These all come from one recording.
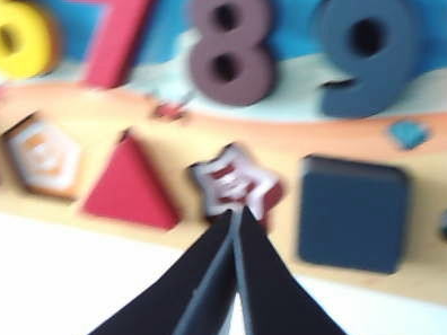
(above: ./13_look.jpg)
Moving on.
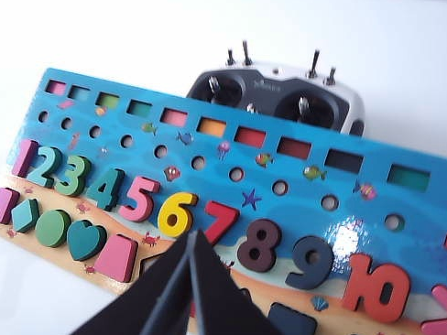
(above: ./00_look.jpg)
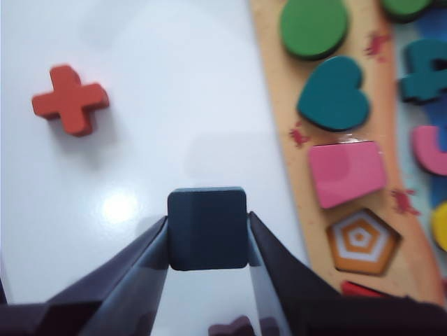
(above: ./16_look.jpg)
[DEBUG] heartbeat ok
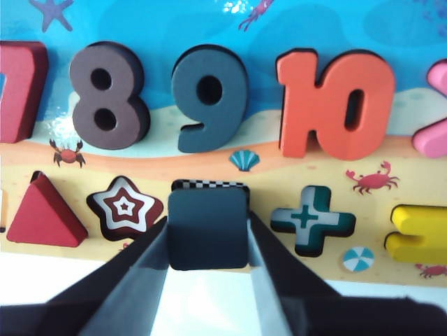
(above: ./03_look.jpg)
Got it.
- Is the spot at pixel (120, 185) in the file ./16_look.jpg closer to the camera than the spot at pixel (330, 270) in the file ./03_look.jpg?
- no
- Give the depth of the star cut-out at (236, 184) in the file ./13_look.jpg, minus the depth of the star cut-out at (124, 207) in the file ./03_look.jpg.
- 2.5 cm
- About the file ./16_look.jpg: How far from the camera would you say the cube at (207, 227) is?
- 11.9 cm
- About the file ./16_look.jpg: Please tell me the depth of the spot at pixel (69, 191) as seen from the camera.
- 18.4 cm
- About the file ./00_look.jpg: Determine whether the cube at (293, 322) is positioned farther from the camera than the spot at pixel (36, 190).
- no
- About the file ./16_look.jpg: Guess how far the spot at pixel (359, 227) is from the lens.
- 18.2 cm
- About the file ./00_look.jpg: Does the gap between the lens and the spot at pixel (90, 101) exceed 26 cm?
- yes
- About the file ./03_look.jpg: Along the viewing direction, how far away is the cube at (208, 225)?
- 12.0 cm
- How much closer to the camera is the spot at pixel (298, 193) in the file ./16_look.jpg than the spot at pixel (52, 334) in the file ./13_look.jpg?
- 3.0 cm
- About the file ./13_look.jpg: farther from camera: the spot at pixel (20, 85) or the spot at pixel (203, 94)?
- the spot at pixel (20, 85)
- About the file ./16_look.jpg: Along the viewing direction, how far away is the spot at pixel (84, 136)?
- 18.5 cm
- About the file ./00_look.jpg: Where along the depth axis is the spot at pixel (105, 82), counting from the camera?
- 39.3 cm
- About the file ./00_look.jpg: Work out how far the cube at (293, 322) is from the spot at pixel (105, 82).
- 26.8 cm
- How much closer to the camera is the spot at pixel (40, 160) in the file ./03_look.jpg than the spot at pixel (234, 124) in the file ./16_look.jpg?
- 5.7 cm
